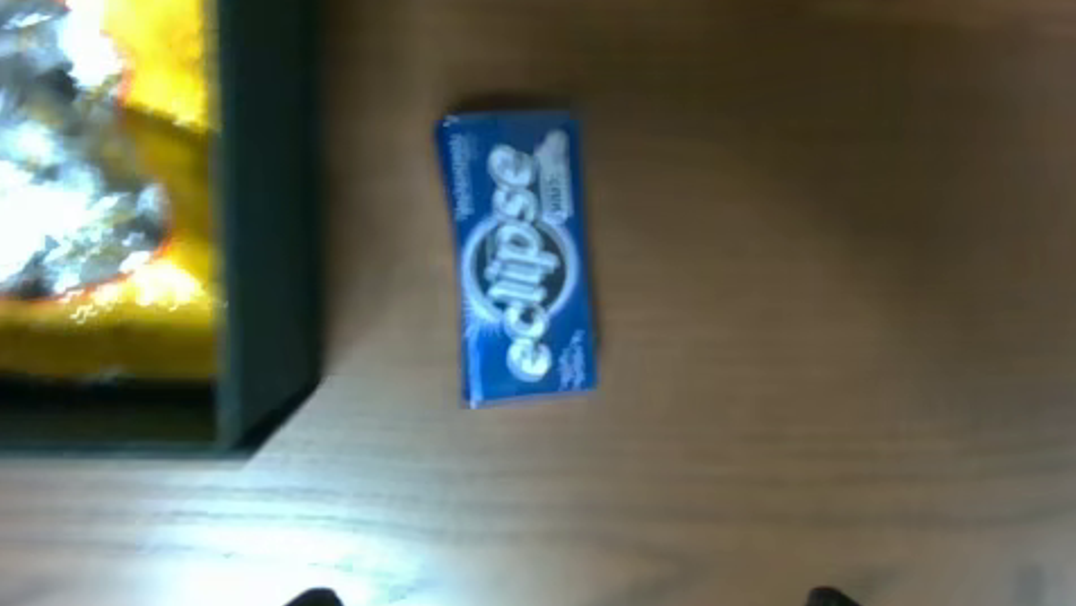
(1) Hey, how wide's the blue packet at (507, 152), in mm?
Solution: 35 mm
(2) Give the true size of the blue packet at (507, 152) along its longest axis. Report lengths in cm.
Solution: 7.5 cm
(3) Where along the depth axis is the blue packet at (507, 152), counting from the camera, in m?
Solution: 0.193 m
